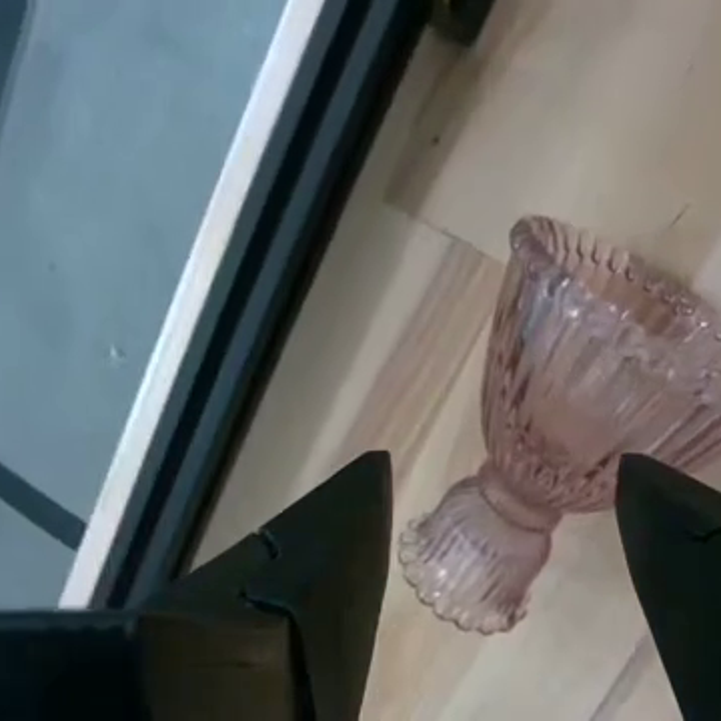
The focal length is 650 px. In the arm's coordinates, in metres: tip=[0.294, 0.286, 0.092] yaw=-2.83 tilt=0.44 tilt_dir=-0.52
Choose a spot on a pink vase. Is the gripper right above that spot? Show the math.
Pink vase: pixel (623, 371)
Going straight down, the gripper lands at: (542, 449)
Gap right in the image ≈ 0.017 m
Gap up in the image ≈ 0.017 m
Image right, in the arm's axes = (cos(yaw), sin(yaw)) = (cos(-2.83), sin(-2.83)) = (-0.952, -0.307)
Image up, in the arm's axes = (-sin(yaw), cos(yaw)) = (0.307, -0.952)
Move = gap right * image right + gap up * image up = 0.017 * (-0.952, -0.307) + 0.017 * (0.307, -0.952) = (-0.011, -0.021) m
Target = tip + move = (0.294, 0.286) + (-0.011, -0.021) = (0.283, 0.265) m
Distance to move = sqrt((-0.011)^2 + (-0.021)^2) = 0.024 m
Lined up (within 0.02 m)? 0.024 >= 0.02, so no
